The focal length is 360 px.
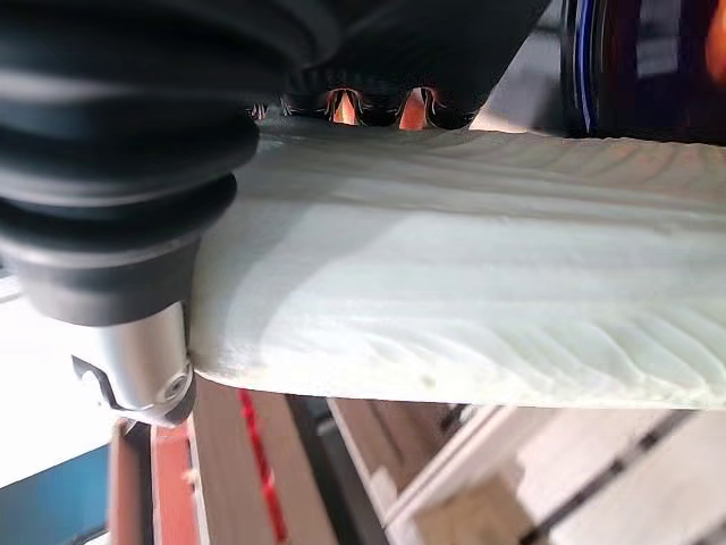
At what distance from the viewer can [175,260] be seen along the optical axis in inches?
2.67

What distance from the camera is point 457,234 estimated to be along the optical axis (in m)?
0.092

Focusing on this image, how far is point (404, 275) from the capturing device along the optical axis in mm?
90

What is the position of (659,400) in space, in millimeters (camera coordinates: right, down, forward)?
(92, 32, 104)

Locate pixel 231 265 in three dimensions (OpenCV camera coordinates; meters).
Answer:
(-0.027, -0.006, 0.087)

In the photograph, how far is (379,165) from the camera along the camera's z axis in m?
0.101

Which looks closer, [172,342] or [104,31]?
[104,31]

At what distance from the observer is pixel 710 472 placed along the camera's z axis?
342mm

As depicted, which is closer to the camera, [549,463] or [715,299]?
[715,299]

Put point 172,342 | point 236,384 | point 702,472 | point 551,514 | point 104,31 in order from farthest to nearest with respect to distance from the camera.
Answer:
point 551,514 > point 702,472 > point 236,384 > point 172,342 > point 104,31

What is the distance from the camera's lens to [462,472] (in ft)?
1.443

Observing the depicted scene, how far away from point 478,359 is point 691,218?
0.081 metres

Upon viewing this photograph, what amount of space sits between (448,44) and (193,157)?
5.5 centimetres

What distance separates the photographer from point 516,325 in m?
0.093

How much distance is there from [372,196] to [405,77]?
27 millimetres

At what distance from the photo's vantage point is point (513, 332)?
0.093 meters

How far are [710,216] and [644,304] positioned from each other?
0.145ft

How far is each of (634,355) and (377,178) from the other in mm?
84

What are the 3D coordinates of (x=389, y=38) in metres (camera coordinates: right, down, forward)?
(0.009, -0.047, 0.067)

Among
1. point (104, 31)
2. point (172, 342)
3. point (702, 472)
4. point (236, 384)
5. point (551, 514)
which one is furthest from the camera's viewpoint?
point (551, 514)

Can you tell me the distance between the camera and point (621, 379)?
0.325 feet

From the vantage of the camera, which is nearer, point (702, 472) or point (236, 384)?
point (236, 384)

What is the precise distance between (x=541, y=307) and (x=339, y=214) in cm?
5.8
